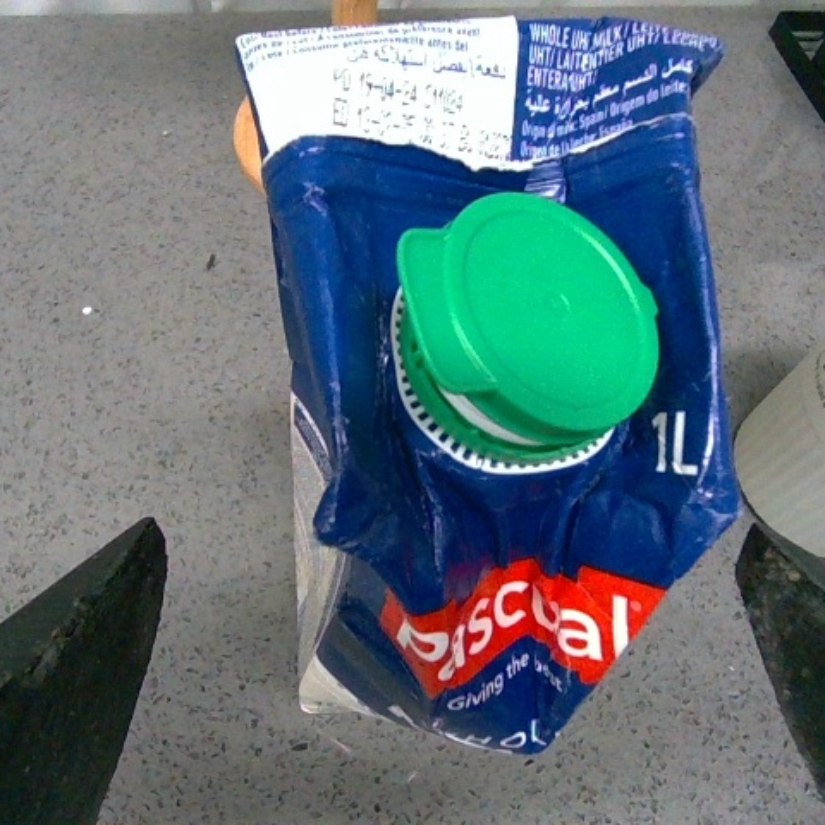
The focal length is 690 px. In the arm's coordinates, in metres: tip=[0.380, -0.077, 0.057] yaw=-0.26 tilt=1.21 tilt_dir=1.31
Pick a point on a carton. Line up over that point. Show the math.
Carton: at (523, 432)
Going straight down, the gripper lands at: (451, 547)
Gap right in the image ≈ 0.004 m
Gap up in the image ≈ -0.004 m
Image right, in the arm's axes = (cos(yaw), sin(yaw)) = (cos(-0.26), sin(-0.26)) = (0.966, -0.257)
Image up, in the arm's axes = (-sin(yaw), cos(yaw)) = (0.257, 0.966)
Move = gap right · image right + gap up · image up = 0.004 · (0.966, -0.257) + (-0.004) · (0.257, 0.966) = (0.003, -0.005) m
Goal = tip + move = (0.380, -0.077) + (0.003, -0.005) = (0.383, -0.082) m
Distance to move = √(0.003² + (-0.005)²) = 0.006 m
Already lined up (within 0.02 m)? 0.006 < 0.02, so yes
